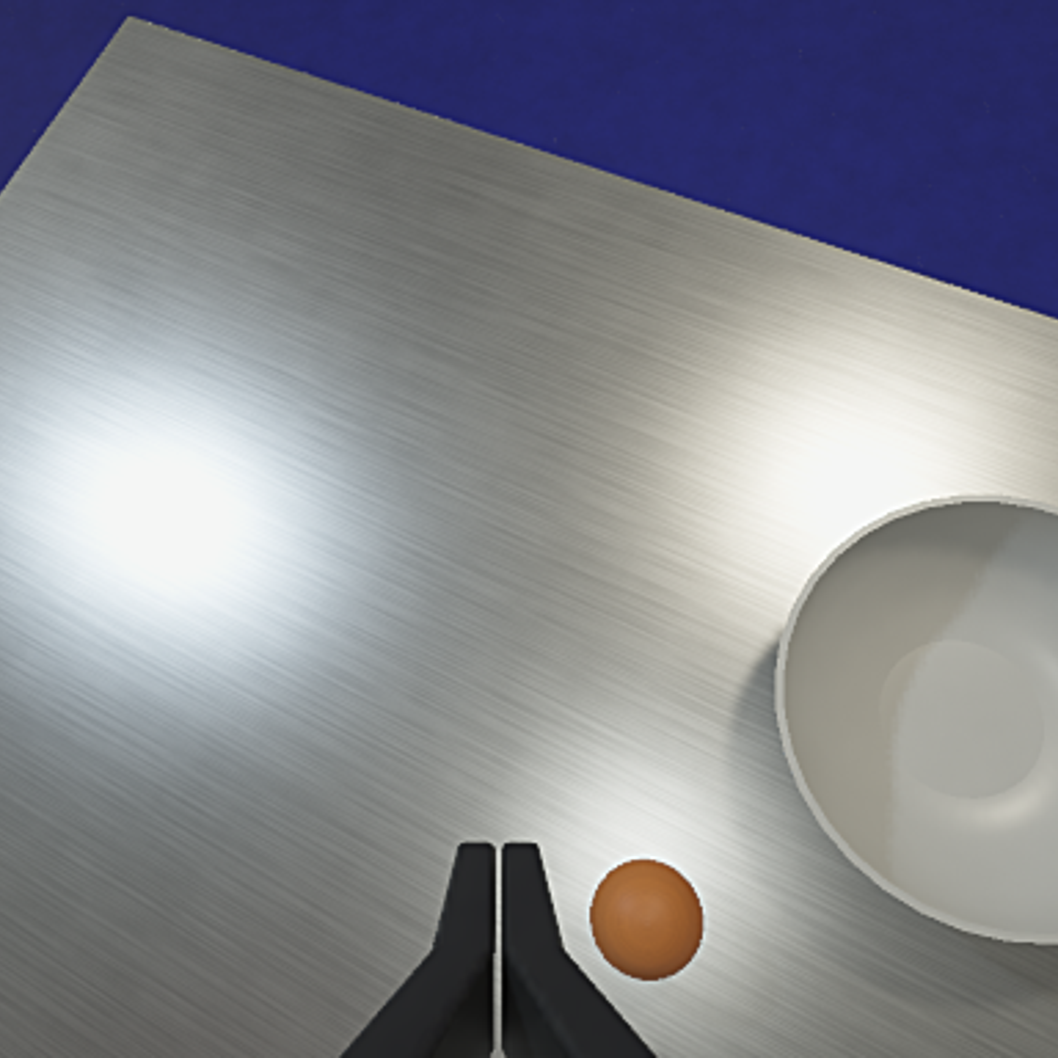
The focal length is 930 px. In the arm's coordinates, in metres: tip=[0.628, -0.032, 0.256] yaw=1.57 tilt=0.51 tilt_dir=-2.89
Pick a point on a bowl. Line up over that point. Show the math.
Bowl: pixel (1007, 717)
Going straight down, the gripper lands at: (590, 851)
Error right in the picture ≈ 0.169 m
Error up in the picture ≈ 0.050 m
Picture right, in the arm's axes = (cos(yaw), sin(yaw)) = (cos(1.57), sin(1.57)) = (0.001, 1.000)
Picture up, in the arm's axes = (-sin(yaw), cos(yaw)) = (-1.000, 0.001)
Move = error right * picture right + error up * picture up = 0.169 * (0.001, 1.000) + 0.050 * (-1.000, 0.001) = (-0.050, 0.169) m
Goal = tip + move = (0.628, -0.032) + (-0.050, 0.169) = (0.578, 0.137) m
Distance to move = sqrt((-0.050)^2 + 0.169^2) = 0.176 m
Lined up before the move (within 0.02 m)? 0.176 >= 0.02, so no
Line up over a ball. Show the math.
Ball: pixel (646, 918)
Going straight down, the gripper lands at: (590, 851)
Error right in the picture ≈ 0.021 m
Error up in the picture ≈ -0.022 m
Picture right, in the arm's axes = (cos(yaw), sin(yaw)) = (cos(1.57), sin(1.57)) = (0.001, 1.000)
Picture up, in the arm's axes = (-sin(yaw), cos(yaw)) = (-1.000, 0.001)
Move = error right * picture right + error up * picture up = 0.021 * (0.001, 1.000) + (-0.022) * (-1.000, 0.001) = (0.022, 0.021) m
Goal = tip + move = (0.628, -0.032) + (0.022, 0.021) = (0.650, -0.011) m
Distance to move = sqrt(0.022^2 + 0.021^2) = 0.030 m
Lined up before the move (within 0.02 m)? 0.030 >= 0.02, so no
